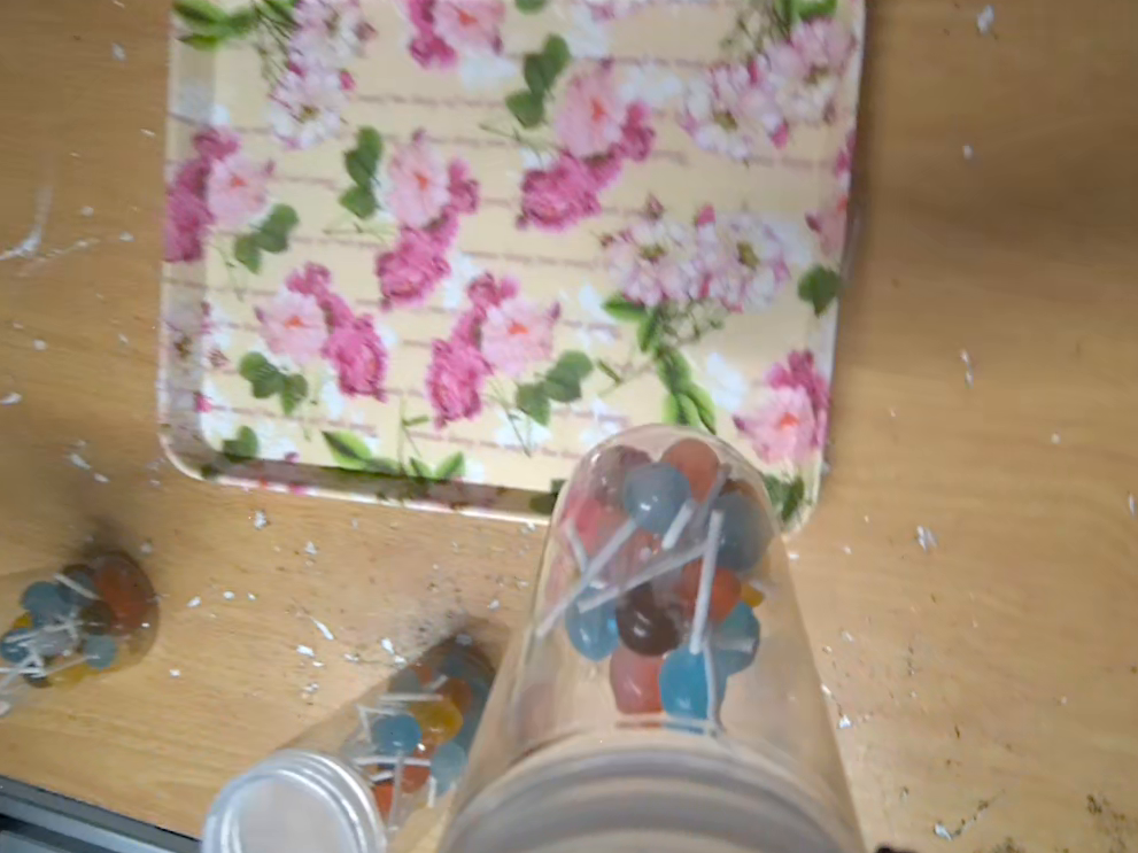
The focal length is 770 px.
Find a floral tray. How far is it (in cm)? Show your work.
Position in the image: (512, 163)
Edges: (168, 211), (846, 234)
Size in pixels = sqrt((846 - 168)**2 + (234 - 211)**2) = 678 px
Real size ~ 29.5 cm
Distance from the camera = focal length * real size / size in pixels = 770 * 29.5 / 678 = 33.5 cm
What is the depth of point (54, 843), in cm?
39.6
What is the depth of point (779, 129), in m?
0.298
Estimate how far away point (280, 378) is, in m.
0.348
